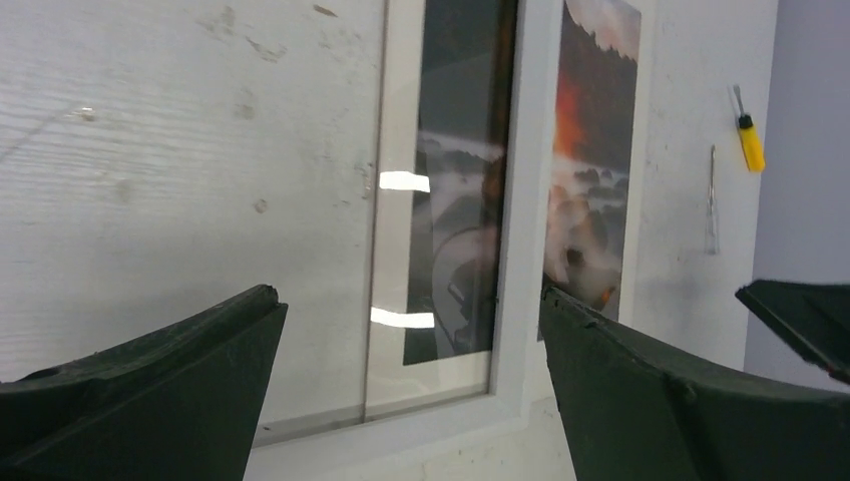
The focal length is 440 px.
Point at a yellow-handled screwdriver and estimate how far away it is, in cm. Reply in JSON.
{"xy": [751, 142], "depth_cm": 58.7}
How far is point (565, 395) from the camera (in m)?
0.121
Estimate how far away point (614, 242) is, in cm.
41.3
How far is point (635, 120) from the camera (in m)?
0.421
